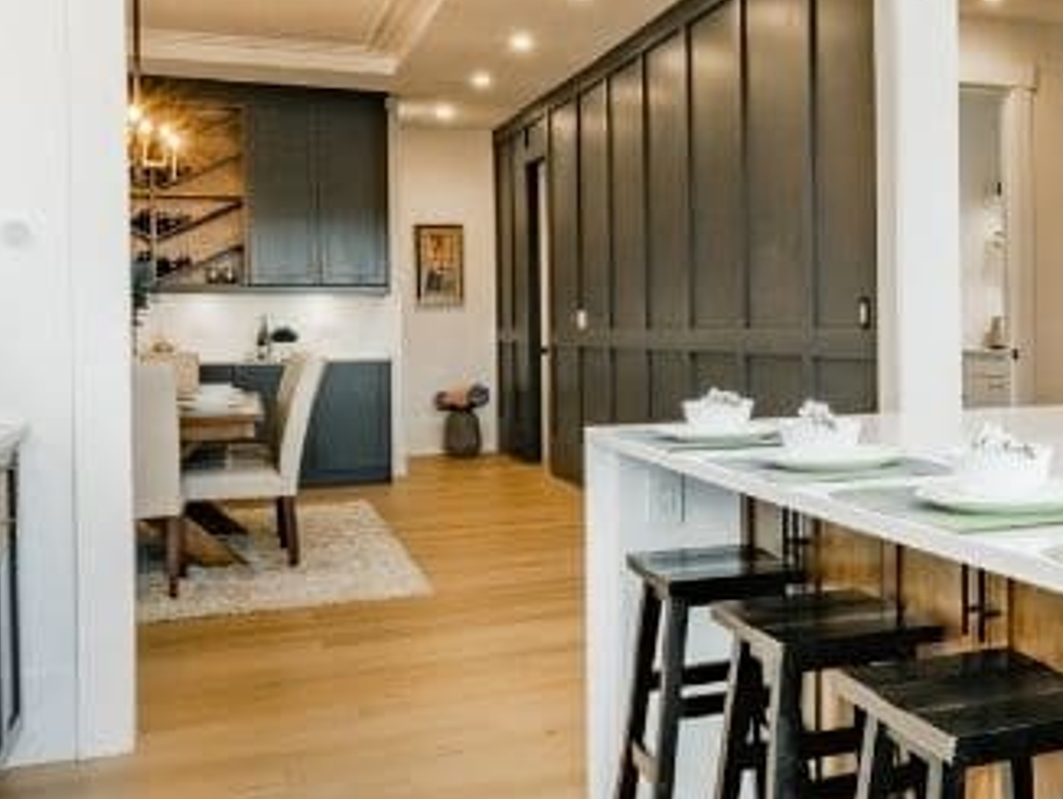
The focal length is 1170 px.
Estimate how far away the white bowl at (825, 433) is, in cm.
213.5
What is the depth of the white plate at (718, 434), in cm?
248.2
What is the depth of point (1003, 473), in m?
1.60
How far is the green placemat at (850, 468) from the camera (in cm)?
198.8
